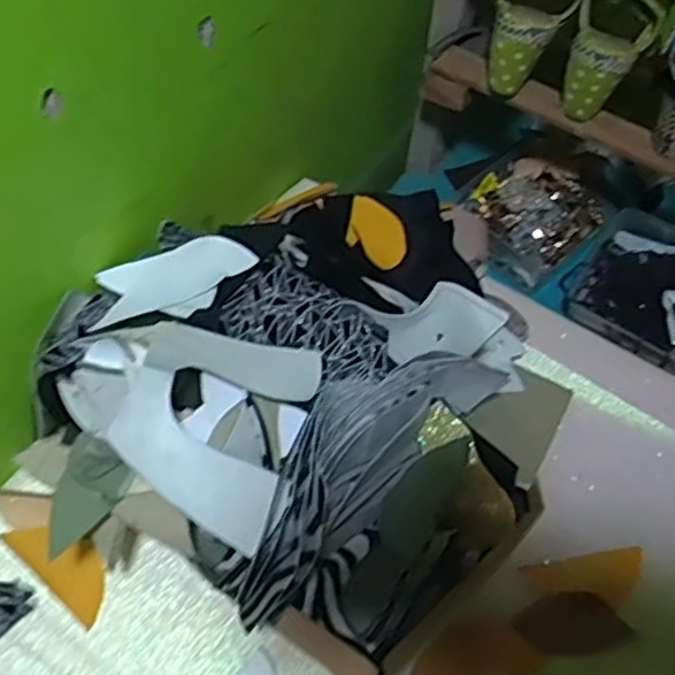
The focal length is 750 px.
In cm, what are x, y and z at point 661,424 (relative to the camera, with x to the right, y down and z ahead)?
(30.4, 8.1, 70.1)

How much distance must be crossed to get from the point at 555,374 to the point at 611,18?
358 millimetres

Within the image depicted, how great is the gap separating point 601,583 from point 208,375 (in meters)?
0.363

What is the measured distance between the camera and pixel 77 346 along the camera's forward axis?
1.910ft

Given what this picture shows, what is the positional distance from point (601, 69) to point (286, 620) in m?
0.543

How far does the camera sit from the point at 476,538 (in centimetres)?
58.5

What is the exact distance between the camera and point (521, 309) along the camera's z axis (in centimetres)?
73.7

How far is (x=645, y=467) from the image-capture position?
0.669 m

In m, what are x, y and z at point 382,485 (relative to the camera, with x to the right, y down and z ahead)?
(0.034, 0.110, 0.566)

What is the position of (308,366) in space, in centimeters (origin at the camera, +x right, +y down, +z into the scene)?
(-2.1, 2.1, 56.2)

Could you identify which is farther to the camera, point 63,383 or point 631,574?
point 631,574

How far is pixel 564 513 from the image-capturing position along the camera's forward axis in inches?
25.68

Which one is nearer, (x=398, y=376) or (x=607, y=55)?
(x=398, y=376)

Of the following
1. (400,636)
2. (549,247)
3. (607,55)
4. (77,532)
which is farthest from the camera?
(549,247)

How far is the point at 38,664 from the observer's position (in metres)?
0.587

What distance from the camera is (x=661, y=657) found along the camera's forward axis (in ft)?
1.966

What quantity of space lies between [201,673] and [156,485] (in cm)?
19.4

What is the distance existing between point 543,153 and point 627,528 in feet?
2.070

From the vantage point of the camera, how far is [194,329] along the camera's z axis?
0.541 m

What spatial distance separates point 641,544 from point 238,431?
0.372m

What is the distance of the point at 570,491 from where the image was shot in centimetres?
65.7

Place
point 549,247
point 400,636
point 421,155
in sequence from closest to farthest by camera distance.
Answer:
point 400,636 < point 549,247 < point 421,155

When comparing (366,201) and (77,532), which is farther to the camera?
(366,201)
